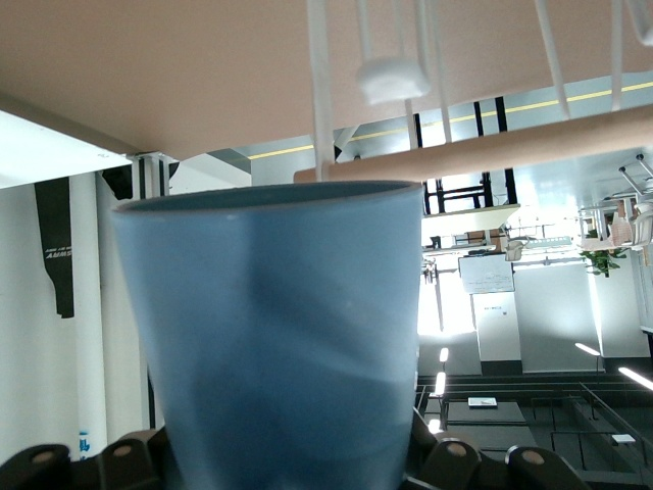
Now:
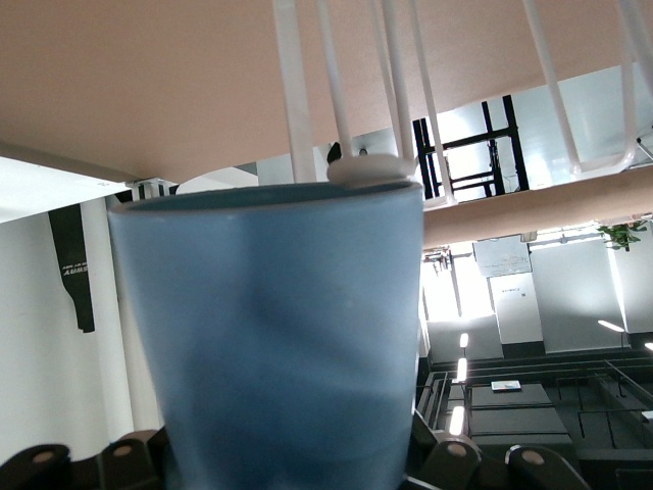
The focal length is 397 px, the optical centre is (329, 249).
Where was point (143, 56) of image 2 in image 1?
[162, 15]
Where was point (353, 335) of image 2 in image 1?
moved
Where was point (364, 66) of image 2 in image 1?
[372, 50]
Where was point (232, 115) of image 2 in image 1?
[239, 90]
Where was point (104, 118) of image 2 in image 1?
[114, 80]
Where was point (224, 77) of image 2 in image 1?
[237, 46]
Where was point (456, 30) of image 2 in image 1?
[461, 20]
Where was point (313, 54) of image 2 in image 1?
[325, 31]
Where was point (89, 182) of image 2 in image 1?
[88, 151]
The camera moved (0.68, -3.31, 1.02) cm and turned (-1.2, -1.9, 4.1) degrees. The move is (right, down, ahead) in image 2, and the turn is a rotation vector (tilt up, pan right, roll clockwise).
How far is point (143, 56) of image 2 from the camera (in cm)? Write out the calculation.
In image 1: (162, 15)
Lens distortion: small
With the camera's turn undone = (162, 15) rotated by (1.2, 1.9, -4.1) degrees = (159, 19)
Parallax in y = 19 - 56 = -37 px
Pixels from centre = 19 - 249 = -230 px
Depth = (focal length × move down - pixels from centre × move ahead) / parallax = (397 × (-3.31) - (-230) × 1.02) / (-37) = (-1314.07 - (-234.6)) / (-37) = -1079.47 / (-37) = 29.2 cm
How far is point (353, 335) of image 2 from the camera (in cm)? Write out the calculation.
In image 1: it moved, so can't triangulate
Depth by eye ≈ 8.4 cm
